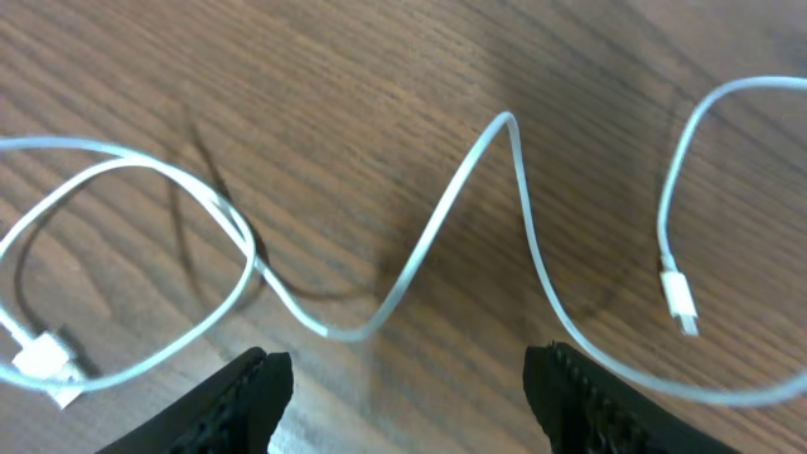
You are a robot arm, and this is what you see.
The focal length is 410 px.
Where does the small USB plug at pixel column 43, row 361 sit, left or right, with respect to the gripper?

left

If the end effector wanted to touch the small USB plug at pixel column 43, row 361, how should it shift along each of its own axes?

13.5 cm to the left, 4.0 cm down and 4.3 cm forward

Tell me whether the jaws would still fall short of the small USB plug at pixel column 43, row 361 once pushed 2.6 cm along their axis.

Yep

